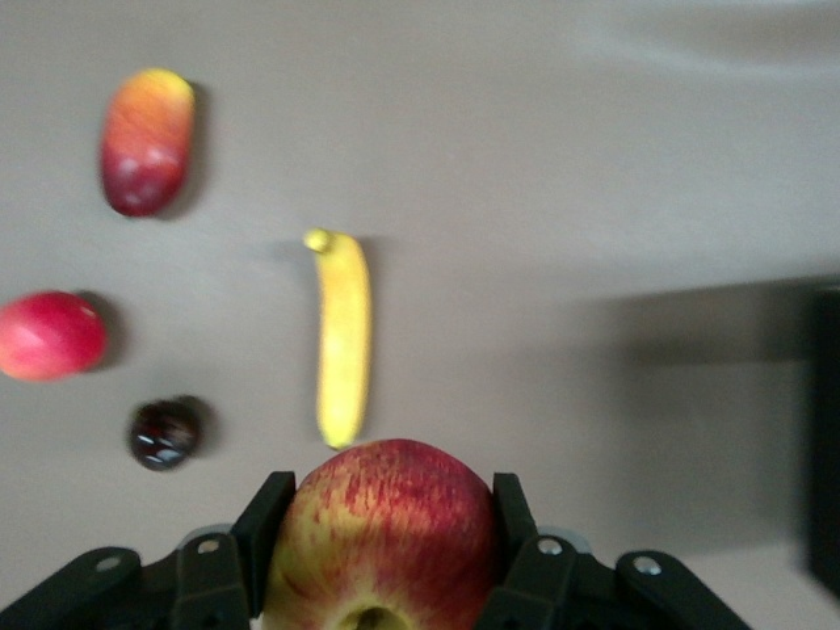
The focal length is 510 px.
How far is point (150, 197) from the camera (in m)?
0.41
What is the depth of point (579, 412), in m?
0.48
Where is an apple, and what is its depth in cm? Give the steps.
Pixel: (389, 545)
Edges: (278, 534), (496, 534)
Size in pixels = 496 - 278 = 218 px
Physical size: about 5.8 cm
Depth = focal length * physical size / size in pixels = 510 * 5.8 / 218 = 13.6 cm
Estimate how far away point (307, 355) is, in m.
0.47
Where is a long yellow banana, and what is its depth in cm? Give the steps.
Pixel: (339, 256)
Edges: (321, 339), (371, 335)
Size in pixels = sqrt((371 - 321)^2 + (339 - 335)^2) = 50 px
Physical size: about 4.2 cm
Depth = focal length * physical size / size in pixels = 510 * 4.2 / 50 = 42.8 cm
